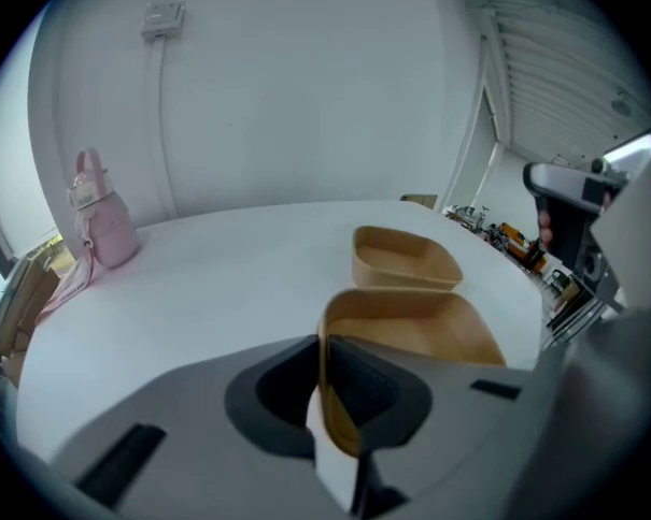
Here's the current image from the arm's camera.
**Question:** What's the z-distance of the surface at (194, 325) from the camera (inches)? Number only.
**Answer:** 5.8

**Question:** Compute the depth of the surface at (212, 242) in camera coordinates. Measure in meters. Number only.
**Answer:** 0.263

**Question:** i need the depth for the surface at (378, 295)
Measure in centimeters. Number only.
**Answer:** 15.0

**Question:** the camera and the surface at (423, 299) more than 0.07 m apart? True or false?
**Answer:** true

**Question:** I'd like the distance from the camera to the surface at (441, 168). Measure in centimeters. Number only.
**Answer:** 100.8

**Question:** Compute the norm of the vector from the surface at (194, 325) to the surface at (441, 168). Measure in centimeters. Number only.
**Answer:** 158.6

